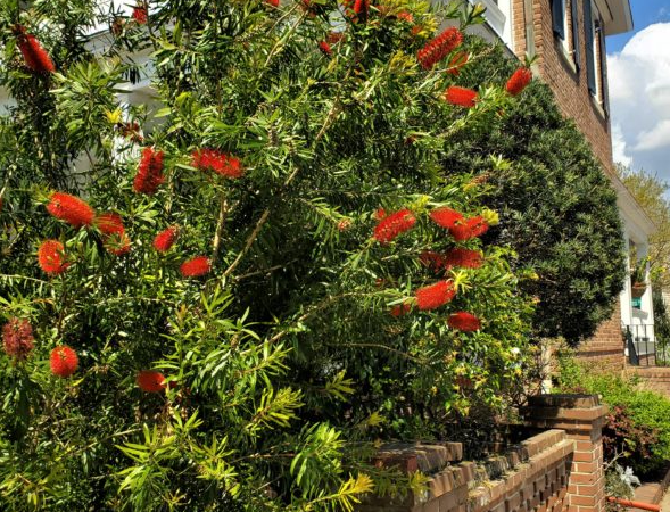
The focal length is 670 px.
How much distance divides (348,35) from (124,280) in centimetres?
96

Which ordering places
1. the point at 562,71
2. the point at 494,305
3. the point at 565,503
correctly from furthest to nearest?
the point at 562,71 > the point at 565,503 > the point at 494,305

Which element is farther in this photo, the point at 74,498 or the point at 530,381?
the point at 530,381

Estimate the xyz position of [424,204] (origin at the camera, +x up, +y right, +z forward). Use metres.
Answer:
(0.15, 0.26, 1.92)

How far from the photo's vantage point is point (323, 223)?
1793 millimetres

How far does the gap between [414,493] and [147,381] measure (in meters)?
1.29

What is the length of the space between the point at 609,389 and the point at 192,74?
26.0ft

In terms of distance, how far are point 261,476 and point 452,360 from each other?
1360 mm

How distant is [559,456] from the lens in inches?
190

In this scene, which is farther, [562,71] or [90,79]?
[562,71]

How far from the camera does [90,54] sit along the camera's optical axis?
2.34 m

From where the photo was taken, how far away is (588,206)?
5.71 meters

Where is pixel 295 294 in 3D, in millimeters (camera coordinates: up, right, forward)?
(-116, -121, 2037)

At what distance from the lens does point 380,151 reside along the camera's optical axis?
2.23m

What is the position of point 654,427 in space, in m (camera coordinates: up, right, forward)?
(-2.10, 3.92, 8.18)

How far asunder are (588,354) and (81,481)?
1064cm

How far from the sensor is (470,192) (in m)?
2.76

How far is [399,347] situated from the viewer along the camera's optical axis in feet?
7.56

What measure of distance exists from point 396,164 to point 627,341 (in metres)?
13.8

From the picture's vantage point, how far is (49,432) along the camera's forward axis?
189 cm

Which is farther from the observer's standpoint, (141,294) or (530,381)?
(530,381)

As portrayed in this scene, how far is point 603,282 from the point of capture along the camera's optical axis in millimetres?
5783

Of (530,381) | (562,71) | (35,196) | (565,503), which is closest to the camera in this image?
(35,196)
